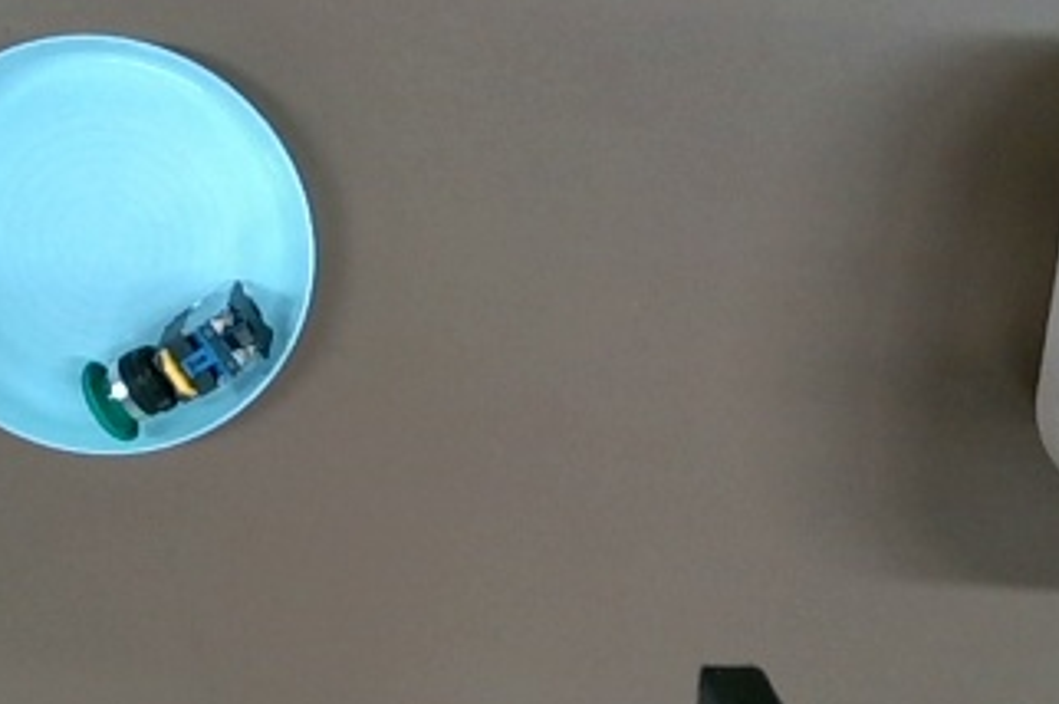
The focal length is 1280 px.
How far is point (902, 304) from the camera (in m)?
0.570
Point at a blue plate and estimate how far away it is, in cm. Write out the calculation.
Position in the image: (90, 182)
Edge pixels: (98, 37), (98, 452)
Apparent span = 452 - 37 = 415 px
True span ~ 18.7 cm
Depth = focal length * true span / apparent span = 1280 * 18.7 / 415 = 57.7 cm
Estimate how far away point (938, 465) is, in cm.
58.7
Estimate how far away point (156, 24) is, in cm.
54.4
